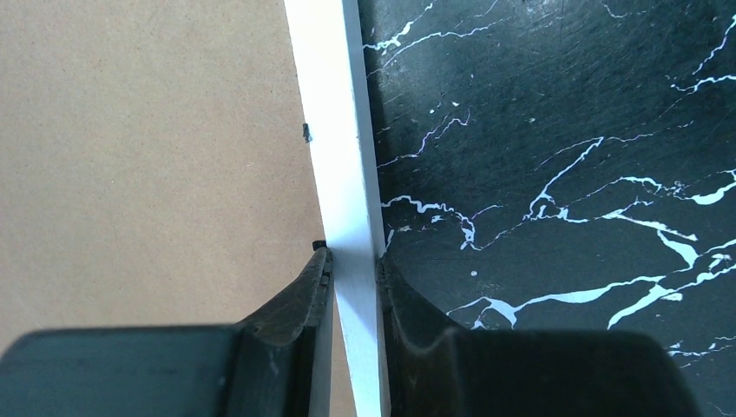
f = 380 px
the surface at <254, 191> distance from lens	17.0 cm
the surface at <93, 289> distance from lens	21.1 cm
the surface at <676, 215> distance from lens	14.5 cm
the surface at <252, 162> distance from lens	16.5 cm
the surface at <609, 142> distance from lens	14.0 cm
